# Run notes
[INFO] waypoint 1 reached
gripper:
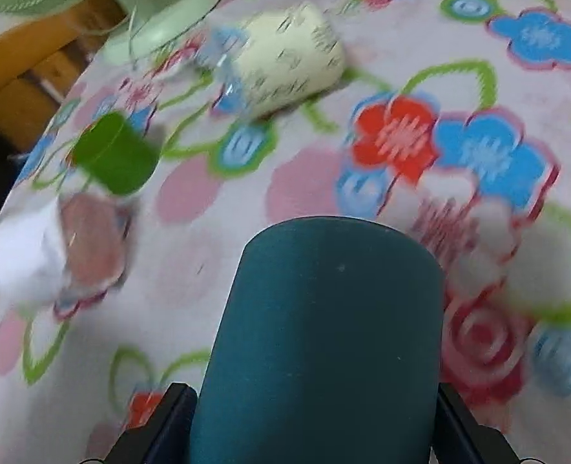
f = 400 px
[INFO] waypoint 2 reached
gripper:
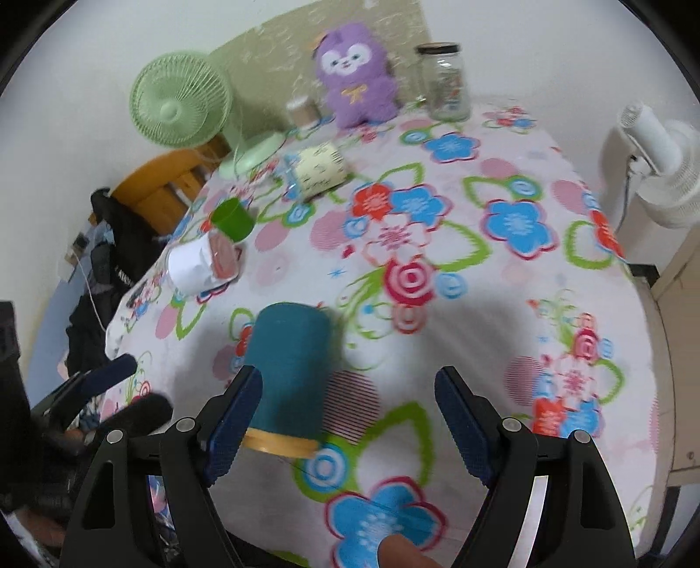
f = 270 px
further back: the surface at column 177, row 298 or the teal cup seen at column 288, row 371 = surface at column 177, row 298
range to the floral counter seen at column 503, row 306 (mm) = 191
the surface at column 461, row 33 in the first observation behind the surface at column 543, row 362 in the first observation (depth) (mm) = 120
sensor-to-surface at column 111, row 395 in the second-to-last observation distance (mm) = 197
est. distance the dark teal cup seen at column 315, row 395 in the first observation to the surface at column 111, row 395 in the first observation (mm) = 170
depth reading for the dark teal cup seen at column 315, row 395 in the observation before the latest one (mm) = 78
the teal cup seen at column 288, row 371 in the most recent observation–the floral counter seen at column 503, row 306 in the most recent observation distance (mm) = 170
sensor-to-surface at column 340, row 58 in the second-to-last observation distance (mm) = 224
